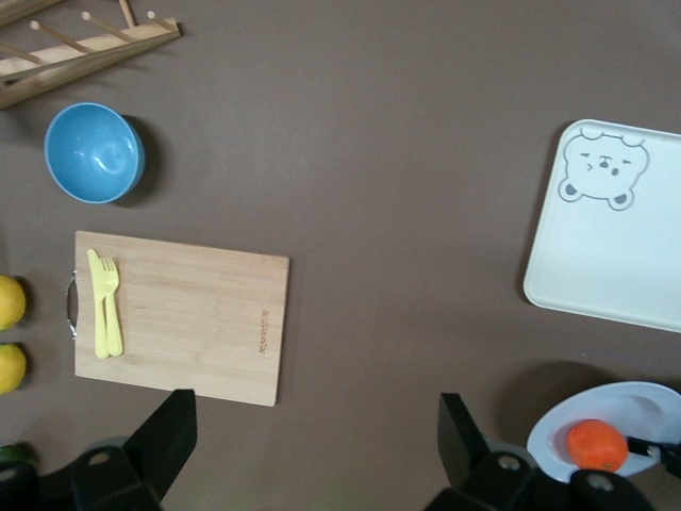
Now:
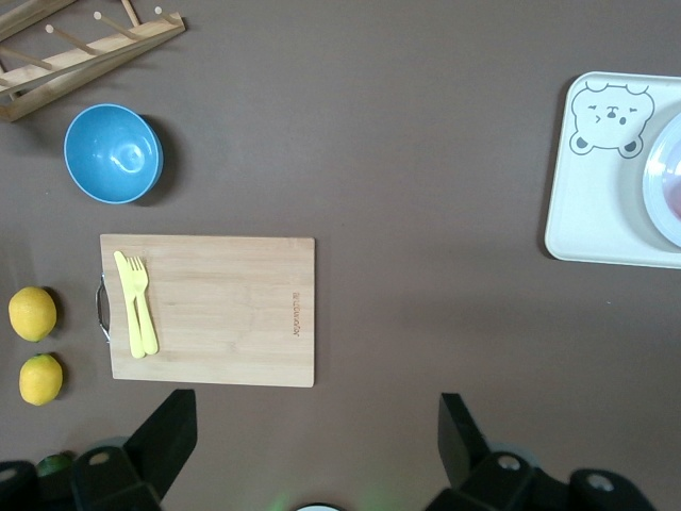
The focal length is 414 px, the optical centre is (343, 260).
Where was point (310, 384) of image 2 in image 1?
[271, 404]
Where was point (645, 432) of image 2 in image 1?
hidden
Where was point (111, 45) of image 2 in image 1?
[102, 44]
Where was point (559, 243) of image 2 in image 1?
[537, 288]
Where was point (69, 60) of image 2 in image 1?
[59, 55]
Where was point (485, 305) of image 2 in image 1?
[457, 343]
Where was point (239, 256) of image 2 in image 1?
[212, 267]
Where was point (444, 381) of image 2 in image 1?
[407, 415]
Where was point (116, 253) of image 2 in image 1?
[90, 252]
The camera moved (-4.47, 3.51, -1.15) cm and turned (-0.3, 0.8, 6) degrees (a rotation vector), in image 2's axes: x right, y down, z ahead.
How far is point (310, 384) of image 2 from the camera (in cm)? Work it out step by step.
Same point in image 1: (271, 404)
Lens distortion: small
Without the rotation = (271, 404) rotated by (0.3, -0.8, -6) degrees = (281, 409)
Disparity in x = 281 - 310 = -29 px
Pixels from centre = 281 - 343 = -62 px
Depth = (focal length × move right - pixels from centre × move ahead) / disparity = (414 × (-4.47) - (-62) × (-1.15)) / (-29) = (-1850.58 - 71.3) / (-29) = -1921.88 / (-29) = 66.3 cm
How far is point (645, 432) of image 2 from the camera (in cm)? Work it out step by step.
Same point in image 1: hidden, so can't triangulate
Depth by eye ≈ 66.2 cm
